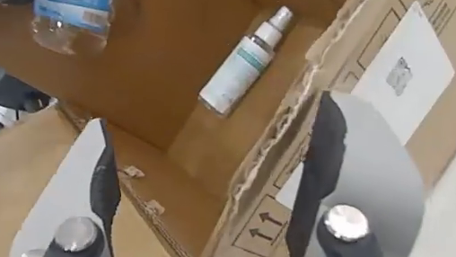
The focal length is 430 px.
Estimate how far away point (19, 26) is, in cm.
39.6
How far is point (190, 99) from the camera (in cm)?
51.6
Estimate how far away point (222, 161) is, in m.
0.464
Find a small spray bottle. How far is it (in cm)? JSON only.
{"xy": [247, 64], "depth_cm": 46.0}
